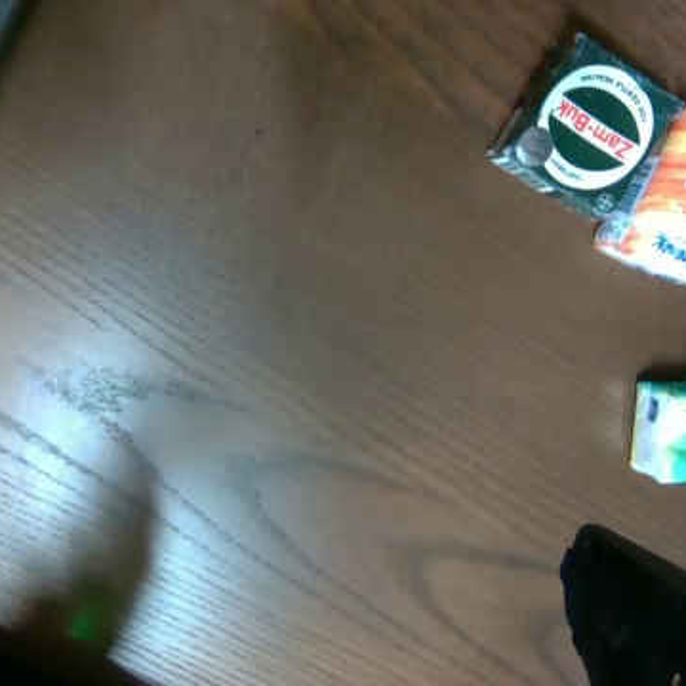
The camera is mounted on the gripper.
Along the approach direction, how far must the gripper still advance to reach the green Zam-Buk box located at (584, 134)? 23.3 cm.
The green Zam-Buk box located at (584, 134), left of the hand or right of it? Right.
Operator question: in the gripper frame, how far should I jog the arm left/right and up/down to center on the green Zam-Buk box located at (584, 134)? Right by 15.2 cm, up by 3.4 cm.
